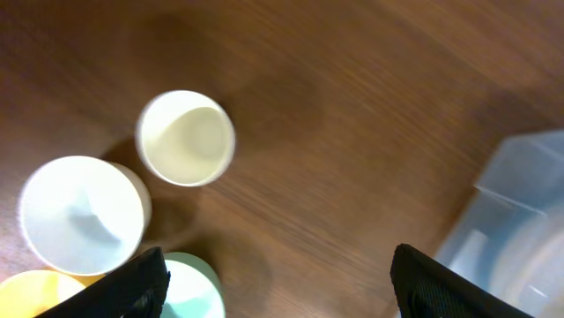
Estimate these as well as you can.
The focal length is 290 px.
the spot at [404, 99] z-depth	315mm
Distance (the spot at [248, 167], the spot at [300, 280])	144mm
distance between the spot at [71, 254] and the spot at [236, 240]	171mm
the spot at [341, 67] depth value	312mm
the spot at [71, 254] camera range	297mm
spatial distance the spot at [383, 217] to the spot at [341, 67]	175mm
